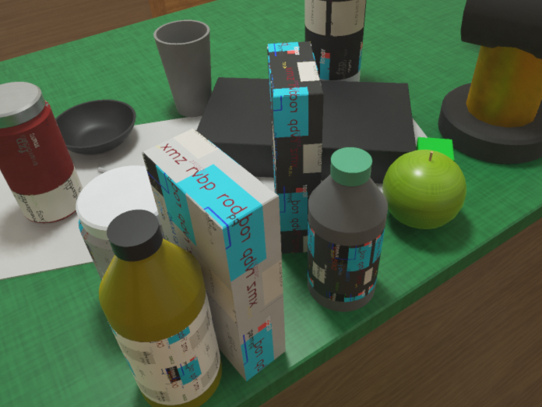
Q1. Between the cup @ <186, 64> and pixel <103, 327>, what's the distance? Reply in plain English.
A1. Straight line: 0.331 meters.

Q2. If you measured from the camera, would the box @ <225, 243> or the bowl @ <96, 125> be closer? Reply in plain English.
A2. The box, by the look of it.

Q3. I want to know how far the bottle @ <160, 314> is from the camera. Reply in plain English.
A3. Roughly 0.305 meters.

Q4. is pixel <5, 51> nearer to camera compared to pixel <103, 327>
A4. No

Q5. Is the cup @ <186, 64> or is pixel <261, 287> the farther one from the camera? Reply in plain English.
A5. Farther: the cup @ <186, 64>

